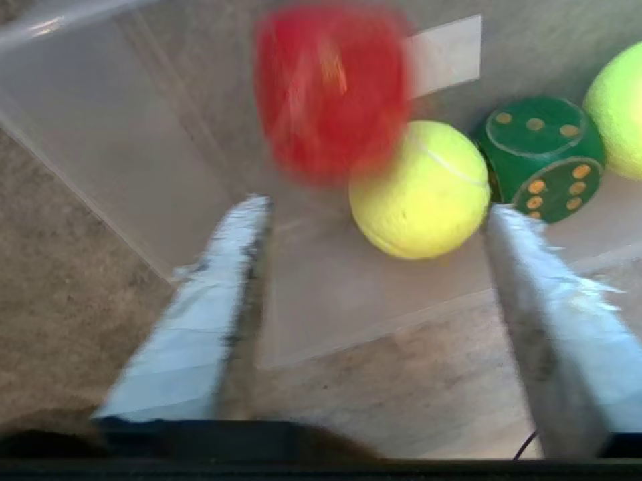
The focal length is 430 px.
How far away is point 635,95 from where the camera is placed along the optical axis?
0.171 metres

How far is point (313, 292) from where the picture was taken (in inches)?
9.15

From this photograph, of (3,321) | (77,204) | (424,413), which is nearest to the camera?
(77,204)

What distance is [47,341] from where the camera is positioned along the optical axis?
30.5cm

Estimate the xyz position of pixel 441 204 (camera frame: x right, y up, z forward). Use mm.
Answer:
(51, 15, 182)

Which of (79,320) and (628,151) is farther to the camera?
(79,320)

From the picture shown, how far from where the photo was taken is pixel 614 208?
0.212 m

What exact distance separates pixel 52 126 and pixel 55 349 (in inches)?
7.33

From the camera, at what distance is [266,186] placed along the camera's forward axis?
23.4cm

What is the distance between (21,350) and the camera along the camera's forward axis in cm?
30.7

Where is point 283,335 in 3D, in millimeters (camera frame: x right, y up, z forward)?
(-19, -49, 223)

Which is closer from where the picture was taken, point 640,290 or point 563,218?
point 563,218

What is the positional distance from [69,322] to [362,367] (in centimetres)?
25.0

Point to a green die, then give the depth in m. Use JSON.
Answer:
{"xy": [543, 157], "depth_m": 0.182}

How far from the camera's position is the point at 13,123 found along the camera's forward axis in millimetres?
191

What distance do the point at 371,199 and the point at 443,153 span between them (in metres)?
0.036

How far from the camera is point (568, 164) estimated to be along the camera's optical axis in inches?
7.14

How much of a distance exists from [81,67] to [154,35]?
0.109 feet

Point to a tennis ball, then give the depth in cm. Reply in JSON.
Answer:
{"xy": [422, 191], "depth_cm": 18.0}
